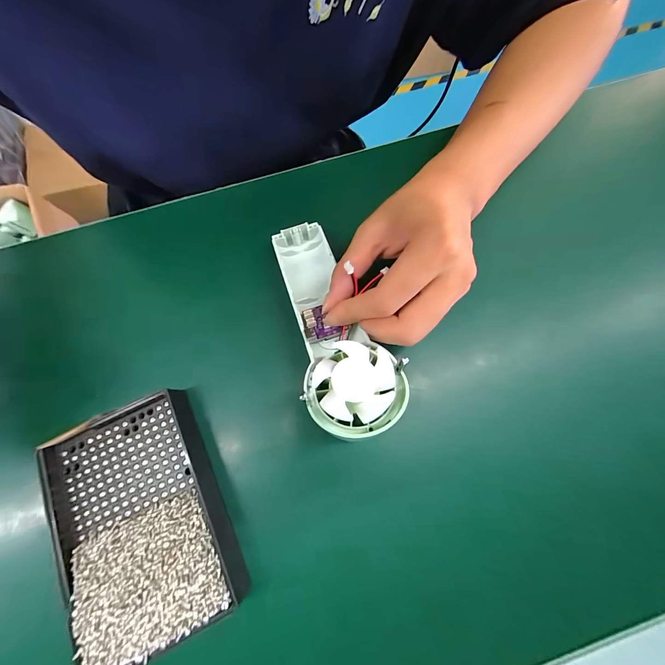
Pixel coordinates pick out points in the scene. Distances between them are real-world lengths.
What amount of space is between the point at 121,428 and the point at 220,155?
245 mm

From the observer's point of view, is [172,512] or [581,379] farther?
[581,379]

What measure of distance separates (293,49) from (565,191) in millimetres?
685

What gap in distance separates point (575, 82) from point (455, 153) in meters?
0.133

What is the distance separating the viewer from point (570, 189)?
2.010 ft

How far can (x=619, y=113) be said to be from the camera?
0.600 meters

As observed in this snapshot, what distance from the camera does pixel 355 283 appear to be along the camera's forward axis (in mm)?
190

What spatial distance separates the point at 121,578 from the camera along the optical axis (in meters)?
0.165

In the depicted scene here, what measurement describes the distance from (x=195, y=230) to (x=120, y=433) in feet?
0.734

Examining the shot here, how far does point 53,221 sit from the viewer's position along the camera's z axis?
0.645 meters

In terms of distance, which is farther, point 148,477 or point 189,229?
point 189,229

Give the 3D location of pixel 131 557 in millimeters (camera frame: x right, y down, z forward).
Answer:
(-119, 134, 168)

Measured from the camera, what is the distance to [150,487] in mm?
185

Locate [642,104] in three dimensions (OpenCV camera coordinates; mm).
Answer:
(620, -456, 568)

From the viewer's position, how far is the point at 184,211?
31.1 cm

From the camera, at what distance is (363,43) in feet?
0.732

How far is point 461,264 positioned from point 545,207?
25.88 inches

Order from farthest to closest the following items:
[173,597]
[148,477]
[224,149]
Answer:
[224,149]
[148,477]
[173,597]

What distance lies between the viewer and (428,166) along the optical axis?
0.693ft

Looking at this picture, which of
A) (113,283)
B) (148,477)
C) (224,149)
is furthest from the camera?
(113,283)

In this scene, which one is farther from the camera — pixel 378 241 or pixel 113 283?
pixel 113 283

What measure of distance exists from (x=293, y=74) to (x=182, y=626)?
0.384 metres

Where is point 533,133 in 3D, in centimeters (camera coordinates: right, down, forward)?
(16.5, -16.4, 23.4)
